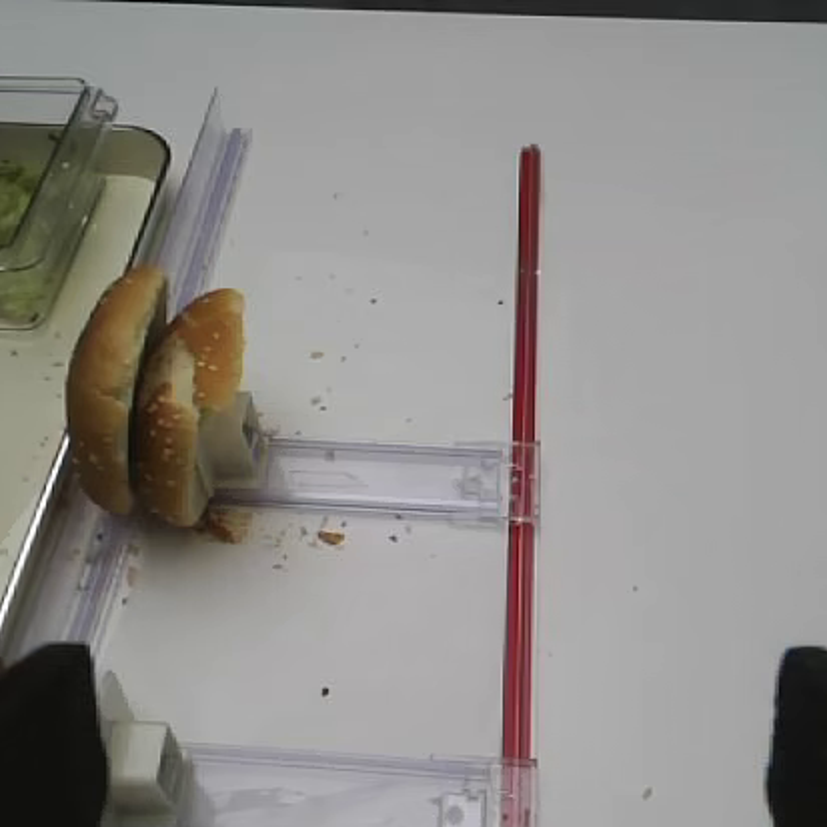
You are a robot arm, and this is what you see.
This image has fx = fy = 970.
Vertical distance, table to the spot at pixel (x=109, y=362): 0.092 meters
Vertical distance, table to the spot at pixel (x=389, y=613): 0.000 meters
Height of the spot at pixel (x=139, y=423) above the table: 0.071 meters
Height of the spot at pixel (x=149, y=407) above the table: 0.075 meters
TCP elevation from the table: 0.220 meters
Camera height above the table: 0.335 meters
